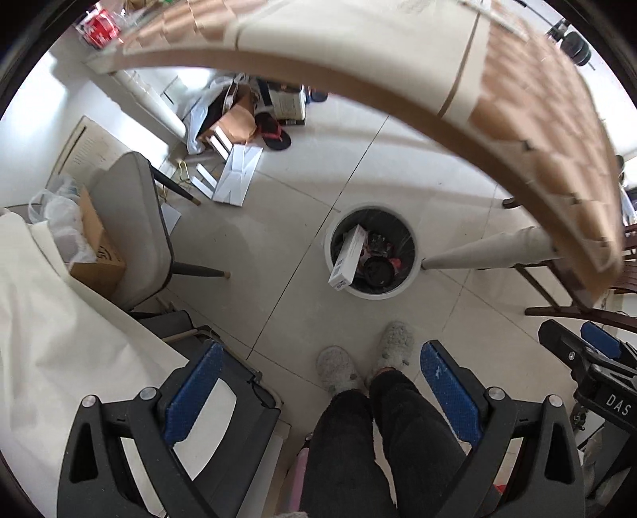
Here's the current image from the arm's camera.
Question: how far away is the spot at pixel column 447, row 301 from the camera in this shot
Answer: about 84 cm

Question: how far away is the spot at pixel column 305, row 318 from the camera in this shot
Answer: about 84 cm

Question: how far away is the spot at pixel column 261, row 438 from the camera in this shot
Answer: about 54 cm

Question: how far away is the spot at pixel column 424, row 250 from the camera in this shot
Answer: about 85 cm

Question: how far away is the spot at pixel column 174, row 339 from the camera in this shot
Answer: about 61 cm

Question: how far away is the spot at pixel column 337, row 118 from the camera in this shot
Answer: about 90 cm

